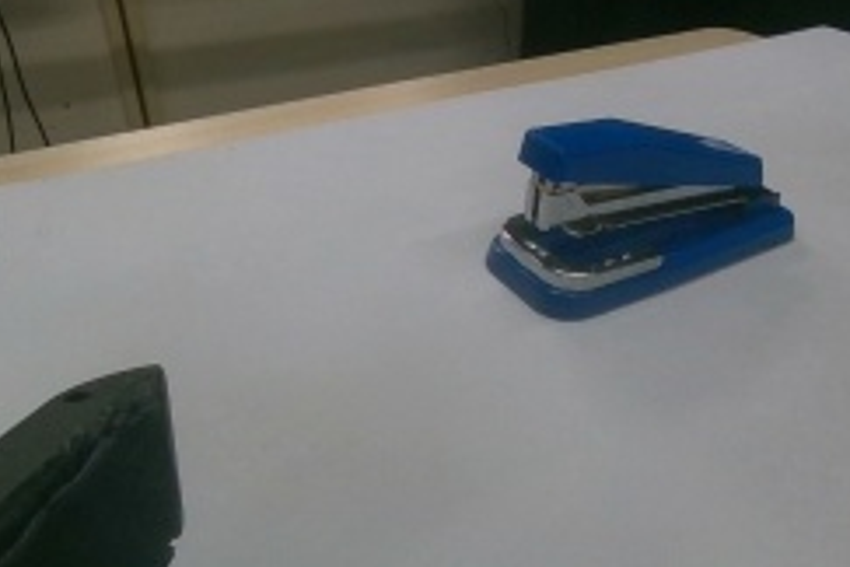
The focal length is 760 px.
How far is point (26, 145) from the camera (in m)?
1.295
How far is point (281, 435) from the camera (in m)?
0.229
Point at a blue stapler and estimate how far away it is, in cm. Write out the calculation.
Location: (652, 204)
Edges: (490, 249), (749, 155)
Span in pixels = √((749 - 490)² + (249 - 155)²) = 276 px
Actual span ≈ 11.3 cm
Depth = focal length · actual span / span in pixels = 760 · 11.3 / 276 = 31.1 cm
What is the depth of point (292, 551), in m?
0.196
